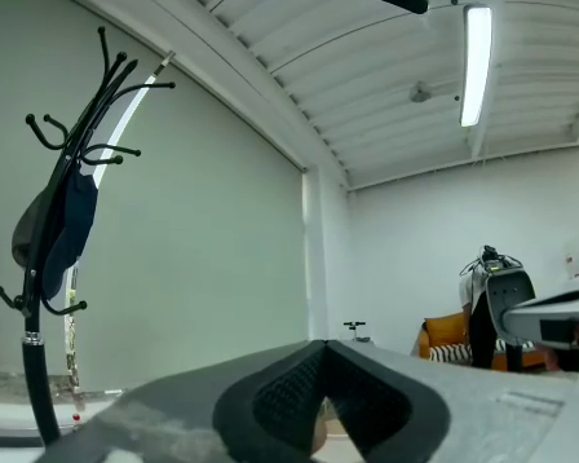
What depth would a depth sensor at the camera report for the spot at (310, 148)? Its depth is about 2.07m.
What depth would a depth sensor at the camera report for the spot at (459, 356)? Its depth is about 1.21m.
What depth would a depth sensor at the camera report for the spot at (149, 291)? Its depth is about 0.83m.
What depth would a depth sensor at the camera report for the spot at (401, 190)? Its depth is about 2.57m.
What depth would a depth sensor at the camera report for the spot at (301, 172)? Its depth is about 2.32m.
